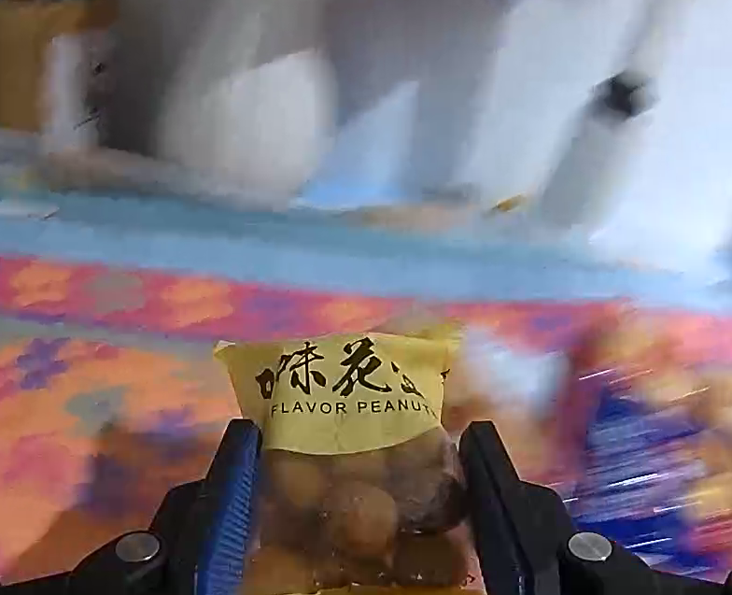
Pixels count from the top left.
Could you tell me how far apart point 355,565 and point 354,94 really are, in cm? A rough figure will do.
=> My estimate is 33 centimeters.
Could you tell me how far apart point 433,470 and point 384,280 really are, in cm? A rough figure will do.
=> My estimate is 20 centimeters.
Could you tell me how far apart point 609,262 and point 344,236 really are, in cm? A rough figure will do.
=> My estimate is 19 centimeters.
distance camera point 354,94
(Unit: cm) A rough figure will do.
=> I'd estimate 38 centimeters.
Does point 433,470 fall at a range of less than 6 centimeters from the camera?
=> Nope
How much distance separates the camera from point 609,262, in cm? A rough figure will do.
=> Roughly 37 centimeters from the viewpoint.
